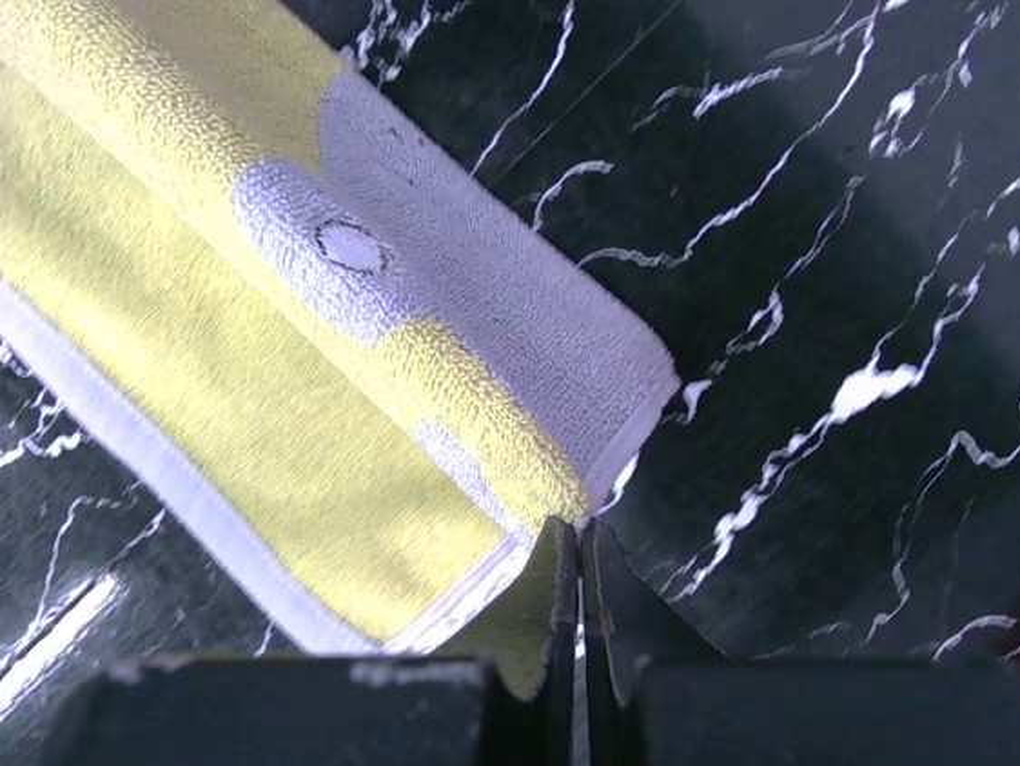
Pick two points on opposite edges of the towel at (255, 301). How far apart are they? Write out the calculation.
Physical size ≈ 14.9 cm
Opposite edges: (120, 457), (412, 124)
Apparent size = sqrt((412 - 120)^2 + (457 - 124)^2) = 443 px
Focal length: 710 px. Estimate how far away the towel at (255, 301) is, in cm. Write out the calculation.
Depth = focal length * physical size / apparent size = 710 * 14.9 / 443 = 23.9 cm
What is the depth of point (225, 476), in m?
0.236
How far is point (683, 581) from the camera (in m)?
0.231
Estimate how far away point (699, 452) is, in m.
0.226
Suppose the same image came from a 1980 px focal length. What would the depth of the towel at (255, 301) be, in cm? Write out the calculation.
Depth = focal length * physical size / apparent size = 1980 * 14.9 / 443 = 66.6 cm
